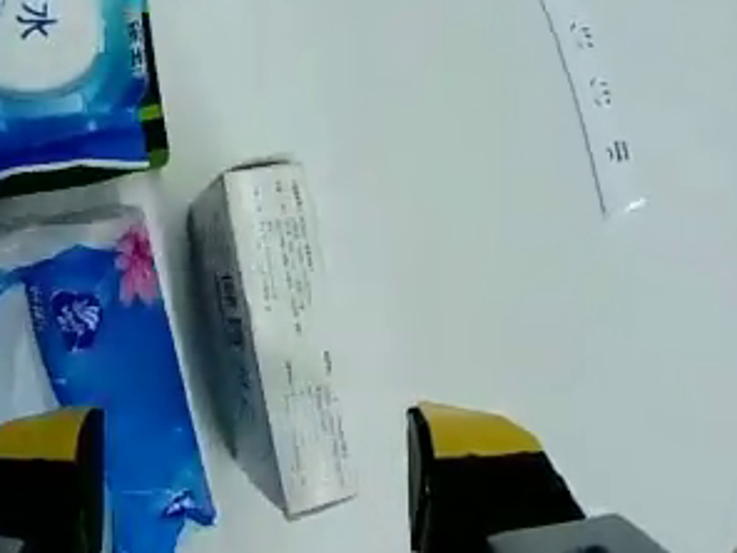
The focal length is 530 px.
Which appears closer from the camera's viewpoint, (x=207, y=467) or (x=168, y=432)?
(x=168, y=432)

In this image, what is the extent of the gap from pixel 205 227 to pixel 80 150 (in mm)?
54

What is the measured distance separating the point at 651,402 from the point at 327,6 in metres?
0.34

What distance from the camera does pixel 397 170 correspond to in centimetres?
25.2

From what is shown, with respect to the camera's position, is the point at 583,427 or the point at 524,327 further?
the point at 583,427

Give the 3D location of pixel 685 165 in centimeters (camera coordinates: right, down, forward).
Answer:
(27.3, -7.6, 37.8)

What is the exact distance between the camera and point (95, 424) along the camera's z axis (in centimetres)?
9.9

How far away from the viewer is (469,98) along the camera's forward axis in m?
0.28

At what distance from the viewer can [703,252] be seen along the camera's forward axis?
15.12 inches

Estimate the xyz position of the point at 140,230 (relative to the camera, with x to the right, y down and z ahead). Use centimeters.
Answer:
(-7.8, -1.5, 16.8)

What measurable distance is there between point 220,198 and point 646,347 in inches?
12.49

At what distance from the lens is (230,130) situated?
21.6 centimetres

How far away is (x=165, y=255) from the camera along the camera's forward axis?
0.666 ft

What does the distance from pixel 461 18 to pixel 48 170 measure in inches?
9.40

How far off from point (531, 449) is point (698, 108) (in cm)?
44.9

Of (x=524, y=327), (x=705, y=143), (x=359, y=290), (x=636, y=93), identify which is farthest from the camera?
(x=705, y=143)

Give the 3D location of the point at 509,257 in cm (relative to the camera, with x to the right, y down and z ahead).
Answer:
(7.7, -0.8, 28.2)

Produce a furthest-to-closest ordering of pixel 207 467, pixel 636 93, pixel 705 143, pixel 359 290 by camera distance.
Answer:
1. pixel 705 143
2. pixel 636 93
3. pixel 359 290
4. pixel 207 467

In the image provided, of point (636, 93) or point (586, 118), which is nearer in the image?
point (586, 118)

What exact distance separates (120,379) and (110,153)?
0.246 feet

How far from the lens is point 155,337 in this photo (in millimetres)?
163

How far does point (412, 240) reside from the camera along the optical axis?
0.25 meters

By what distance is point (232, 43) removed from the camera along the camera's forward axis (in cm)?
21.7
